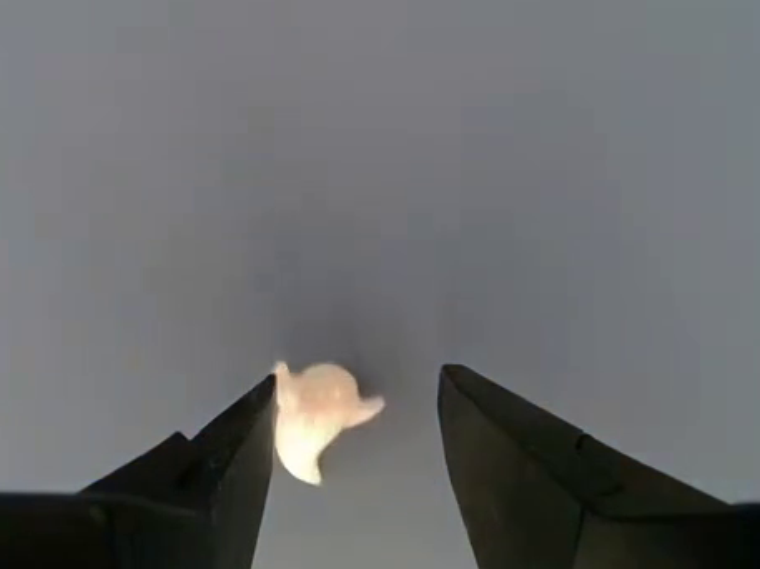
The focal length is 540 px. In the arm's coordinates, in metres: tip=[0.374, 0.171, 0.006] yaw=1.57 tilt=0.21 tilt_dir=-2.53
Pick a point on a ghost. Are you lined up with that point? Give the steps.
Ghost: pixel (321, 406)
Going straight down, the gripper lands at: (356, 384)
Error right in the image ≈ -0.007 m
Error up in the image ≈ -0.004 m
Image right, in the arm's axes = (cos(yaw), sin(yaw)) = (cos(1.57), sin(1.57)) = (0.001, 1.000)
Image up, in the arm's axes = (-sin(yaw), cos(yaw)) = (-1.000, 0.001)
Move = error right * image right + error up * image up = -0.007 * (0.001, 1.000) + (-0.004) * (-1.000, 0.001) = (0.004, -0.007) m
Goal = tip + move = (0.374, 0.171) + (0.004, -0.007) = (0.378, 0.164) m
Length of the move = sqrt(0.004^2 + (-0.007)^2) = 0.008 m
Lined up (within 0.02 m)? 0.008 < 0.02, so yes
